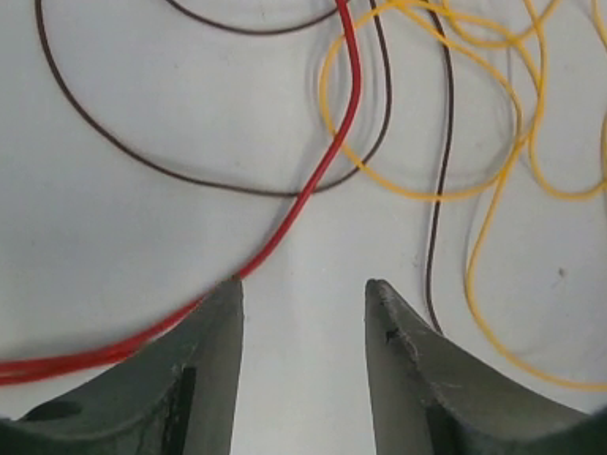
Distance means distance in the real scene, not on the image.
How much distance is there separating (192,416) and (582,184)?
8.93 inches

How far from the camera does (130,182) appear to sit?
0.21 meters

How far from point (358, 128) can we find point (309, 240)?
0.150ft

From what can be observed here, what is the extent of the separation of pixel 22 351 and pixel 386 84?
0.16 metres

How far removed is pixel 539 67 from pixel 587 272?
91mm

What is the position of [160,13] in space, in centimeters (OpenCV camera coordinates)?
(-4.8, -7.2, 20.7)

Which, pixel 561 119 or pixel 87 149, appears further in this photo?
pixel 561 119

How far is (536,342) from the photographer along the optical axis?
261 millimetres

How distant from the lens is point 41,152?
0.20 meters

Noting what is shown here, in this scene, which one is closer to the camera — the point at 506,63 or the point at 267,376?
the point at 267,376

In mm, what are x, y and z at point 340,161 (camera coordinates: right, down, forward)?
(14, -24, 230)

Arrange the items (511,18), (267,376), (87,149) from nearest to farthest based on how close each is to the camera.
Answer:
(87,149) → (267,376) → (511,18)

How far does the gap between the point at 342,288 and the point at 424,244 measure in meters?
0.04

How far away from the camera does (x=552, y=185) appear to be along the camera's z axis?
0.26 m

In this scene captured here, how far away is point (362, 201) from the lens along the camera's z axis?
0.766 feet

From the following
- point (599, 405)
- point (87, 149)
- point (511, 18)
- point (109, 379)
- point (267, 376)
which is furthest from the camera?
point (599, 405)

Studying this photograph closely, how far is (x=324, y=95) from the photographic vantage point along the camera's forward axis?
224 millimetres

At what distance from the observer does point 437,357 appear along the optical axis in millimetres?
96

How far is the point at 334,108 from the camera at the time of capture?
0.746 feet

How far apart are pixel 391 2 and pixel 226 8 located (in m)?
0.06

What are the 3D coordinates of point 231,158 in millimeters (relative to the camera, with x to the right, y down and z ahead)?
(-25, -24, 218)

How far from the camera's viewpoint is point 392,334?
108mm

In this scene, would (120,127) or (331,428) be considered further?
(331,428)
